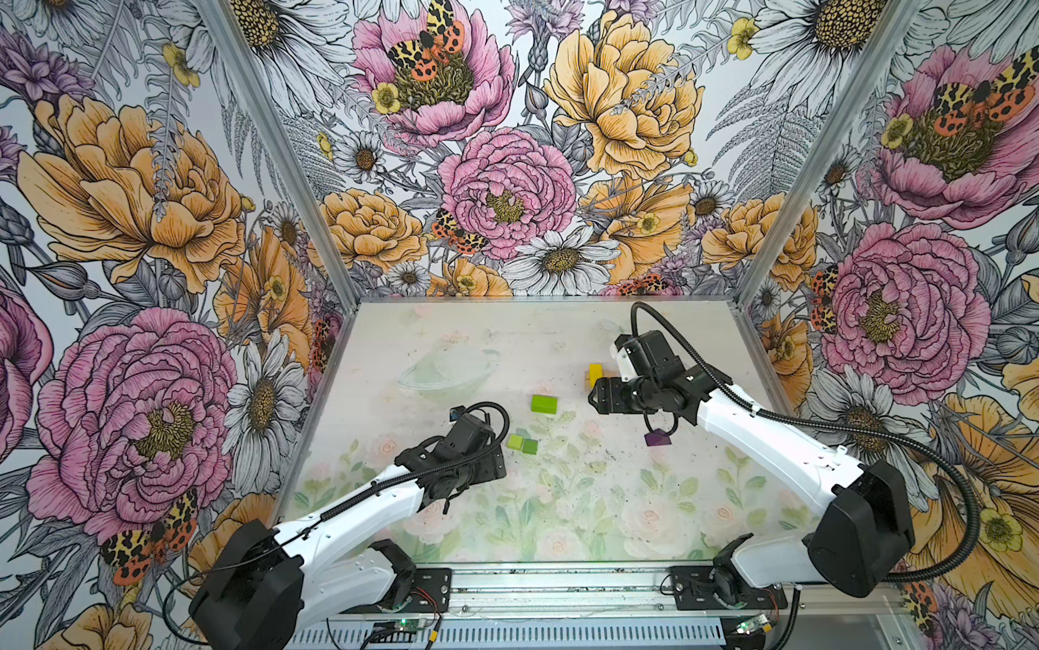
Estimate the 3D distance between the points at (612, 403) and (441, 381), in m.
0.501
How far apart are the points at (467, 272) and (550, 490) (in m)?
0.650
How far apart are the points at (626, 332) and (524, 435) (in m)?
0.427
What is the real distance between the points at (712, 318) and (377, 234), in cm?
98.0
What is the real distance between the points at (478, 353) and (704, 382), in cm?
65.7
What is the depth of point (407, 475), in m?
0.572
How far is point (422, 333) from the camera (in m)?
1.160
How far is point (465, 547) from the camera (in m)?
0.807
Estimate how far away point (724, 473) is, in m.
0.903
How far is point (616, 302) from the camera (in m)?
1.269
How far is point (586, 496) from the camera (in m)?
0.872
